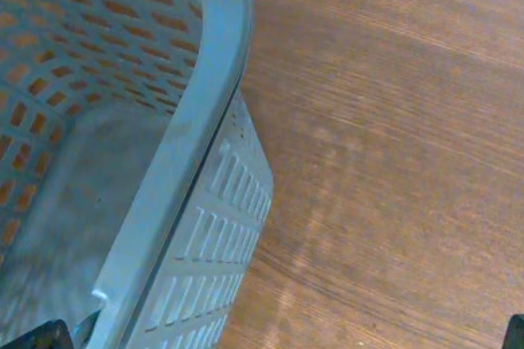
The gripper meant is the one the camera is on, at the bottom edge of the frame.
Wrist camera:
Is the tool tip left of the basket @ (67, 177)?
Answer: no
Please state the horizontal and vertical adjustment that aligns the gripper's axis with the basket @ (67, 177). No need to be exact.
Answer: left 9 in / down 4 in
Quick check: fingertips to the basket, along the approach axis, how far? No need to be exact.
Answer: 13 in
